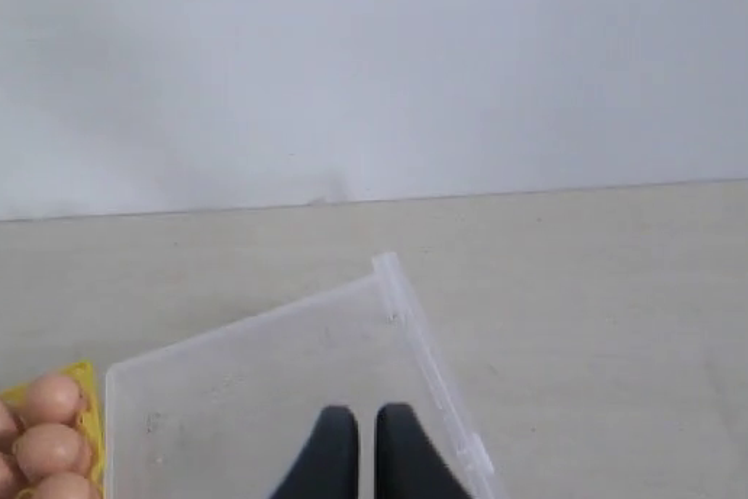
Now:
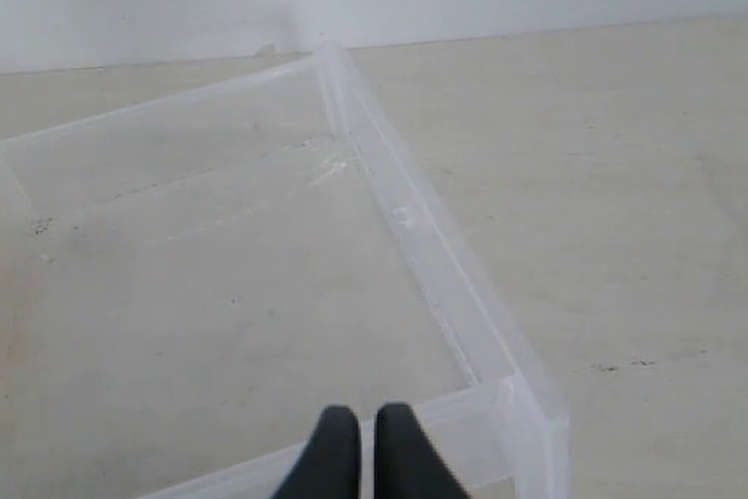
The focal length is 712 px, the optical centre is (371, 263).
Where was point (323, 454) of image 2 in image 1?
on the gripper
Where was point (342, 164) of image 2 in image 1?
[401, 357]
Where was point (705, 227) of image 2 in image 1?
[714, 453]
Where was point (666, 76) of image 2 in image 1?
[679, 258]
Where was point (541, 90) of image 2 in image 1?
[569, 270]
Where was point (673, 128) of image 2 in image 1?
[686, 328]
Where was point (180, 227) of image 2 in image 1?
[270, 428]
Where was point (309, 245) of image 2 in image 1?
hidden
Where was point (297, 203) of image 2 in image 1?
[367, 404]
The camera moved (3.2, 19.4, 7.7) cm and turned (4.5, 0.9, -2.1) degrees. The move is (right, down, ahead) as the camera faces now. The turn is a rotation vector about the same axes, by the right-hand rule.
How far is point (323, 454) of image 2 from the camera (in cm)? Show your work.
In image 1: it moves with the camera, so can't triangulate
Estimated depth ≈ 9.7 cm
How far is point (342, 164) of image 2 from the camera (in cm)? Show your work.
In image 1: (401, 357)
Lens distortion: small
With the camera's turn undone = (401, 357) rotated by (-4.5, -0.9, 2.1) degrees = (386, 415)
Shift in y = 415 - 164 = 251 px
Pixels from centre = 415 - 263 = 152 px
Depth = (focal length * move down - pixels from centre * move ahead) / shift = (712 * 19.4 - 152 * 7.7) / 251 = (13812.8 - 1170.4) / 251 = 12642.4 / 251 = 50.4 cm
